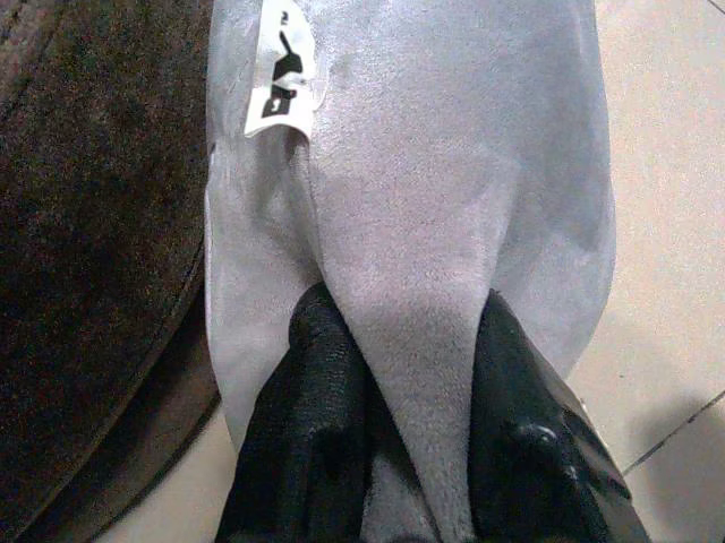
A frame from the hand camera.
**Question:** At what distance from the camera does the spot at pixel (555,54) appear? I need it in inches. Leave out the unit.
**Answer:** 3.9

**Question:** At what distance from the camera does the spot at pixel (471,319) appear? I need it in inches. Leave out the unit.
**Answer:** 2.7

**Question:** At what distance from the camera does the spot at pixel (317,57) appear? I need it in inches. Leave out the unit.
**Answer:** 3.0

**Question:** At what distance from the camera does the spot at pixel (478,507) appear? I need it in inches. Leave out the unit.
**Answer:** 2.5

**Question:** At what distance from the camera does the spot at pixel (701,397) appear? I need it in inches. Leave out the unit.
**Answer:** 16.3

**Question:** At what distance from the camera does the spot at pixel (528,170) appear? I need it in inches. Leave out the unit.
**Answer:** 3.8

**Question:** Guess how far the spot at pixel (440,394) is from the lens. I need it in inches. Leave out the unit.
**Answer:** 2.5

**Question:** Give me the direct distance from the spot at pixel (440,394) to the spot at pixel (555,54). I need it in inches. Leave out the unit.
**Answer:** 3.1

